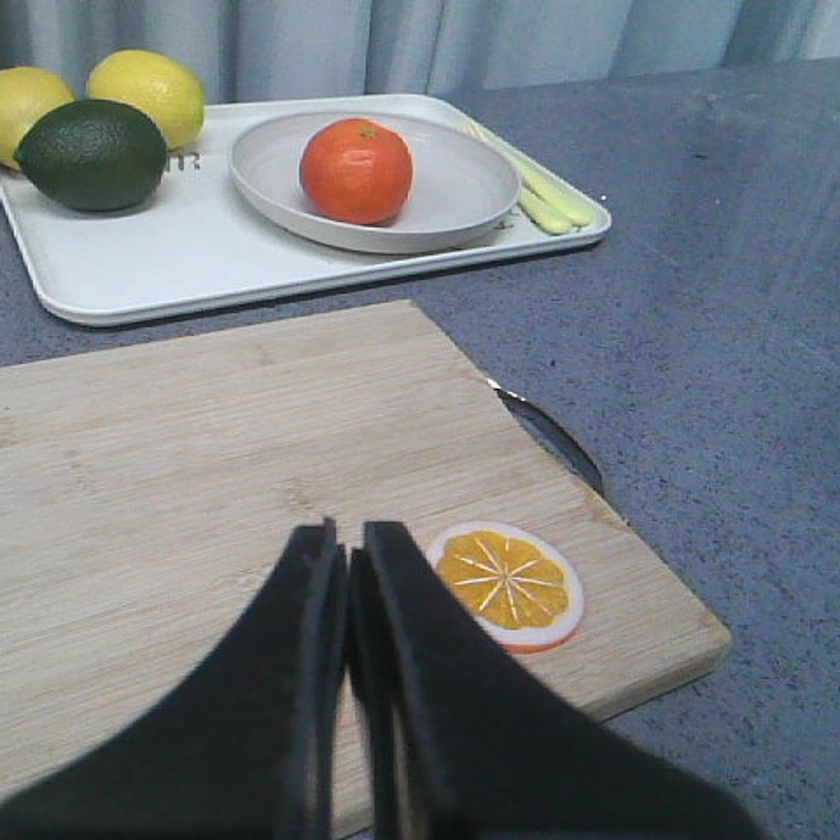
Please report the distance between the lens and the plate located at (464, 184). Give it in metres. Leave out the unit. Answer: 0.629
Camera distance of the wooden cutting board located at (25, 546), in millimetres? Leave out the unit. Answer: 308
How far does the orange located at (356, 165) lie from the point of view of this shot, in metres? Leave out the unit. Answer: 0.518
